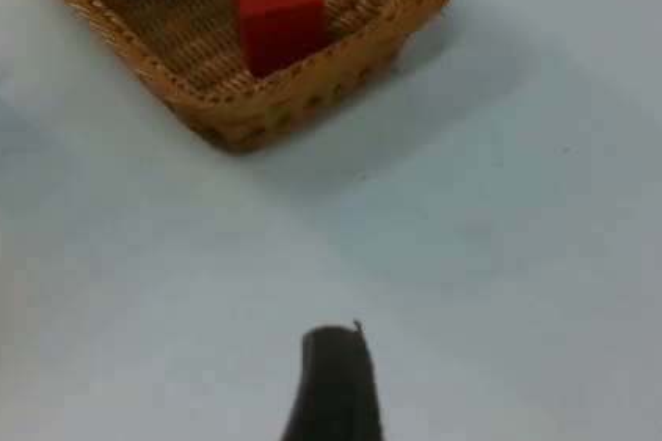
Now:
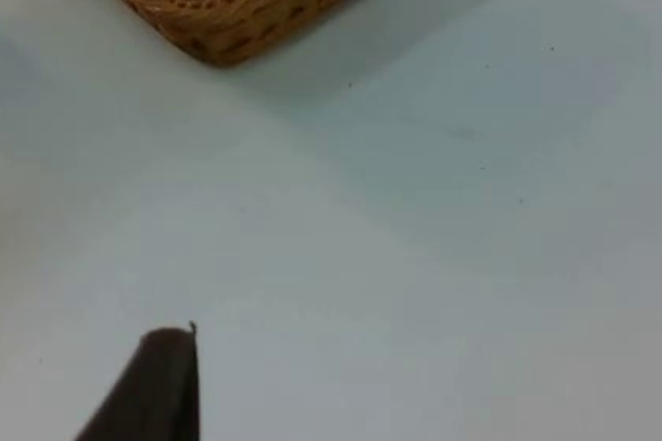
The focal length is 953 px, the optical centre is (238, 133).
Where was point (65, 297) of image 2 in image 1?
[73, 391]
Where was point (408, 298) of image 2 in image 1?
[419, 407]
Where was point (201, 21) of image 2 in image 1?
[220, 114]
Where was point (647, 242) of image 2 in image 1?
[660, 358]
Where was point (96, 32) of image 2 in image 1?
[114, 113]
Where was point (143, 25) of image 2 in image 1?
[161, 108]
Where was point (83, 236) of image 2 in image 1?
[95, 326]
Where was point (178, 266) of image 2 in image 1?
[188, 362]
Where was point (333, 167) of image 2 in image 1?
[346, 264]
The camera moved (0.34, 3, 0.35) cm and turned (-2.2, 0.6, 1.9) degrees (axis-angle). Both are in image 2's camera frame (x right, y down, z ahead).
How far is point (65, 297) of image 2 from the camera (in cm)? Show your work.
In image 1: (73, 391)
Lens distortion: small
Without the rotation = (73, 391) rotated by (2.2, -0.6, -1.9) degrees = (72, 358)
Parallax in y = 358 - 297 = 61 px
Pixels from centre = 358 - 133 = 225 px
Depth = (focal length * move down - pixels from centre * move ahead) / parallax = (953 * 3 - 225 * 0.35) / 61 = (2859 - 78.75) / 61 = 2780.25 / 61 = 45.6 cm
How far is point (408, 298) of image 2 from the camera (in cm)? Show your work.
In image 1: (419, 407)
Lens distortion: small
Without the rotation = (419, 407) rotated by (2.2, -0.6, -1.9) degrees = (415, 361)
Parallax in y = 361 - 298 = 63 px
Pixels from centre = 361 - 133 = 228 px
Depth = (focal length * move down - pixels from centre * move ahead) / parallax = (953 * 3 - 228 * 0.35) / 63 = (2859 - 79.8) / 63 = 2779.2 / 63 = 44.1 cm
